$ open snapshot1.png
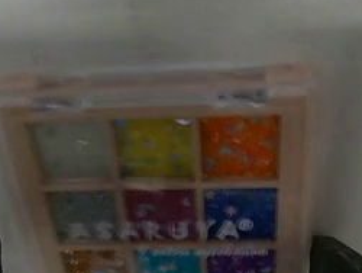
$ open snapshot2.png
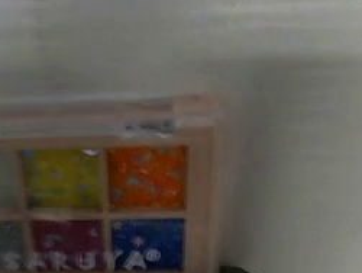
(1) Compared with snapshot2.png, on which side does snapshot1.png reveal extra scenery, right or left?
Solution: Left
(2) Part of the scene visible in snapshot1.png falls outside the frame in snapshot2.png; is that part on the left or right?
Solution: Left
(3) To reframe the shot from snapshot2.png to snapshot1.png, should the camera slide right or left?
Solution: Left
